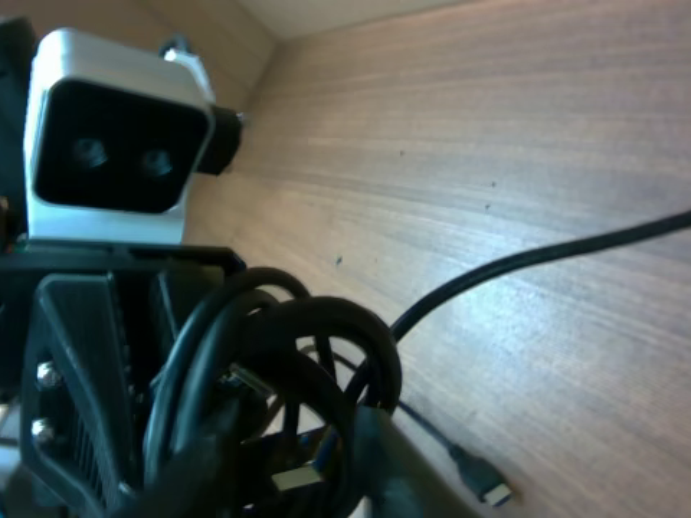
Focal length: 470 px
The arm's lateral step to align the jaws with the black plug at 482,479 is 0.11 metres to the right.
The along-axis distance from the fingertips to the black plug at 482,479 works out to 0.14 metres.
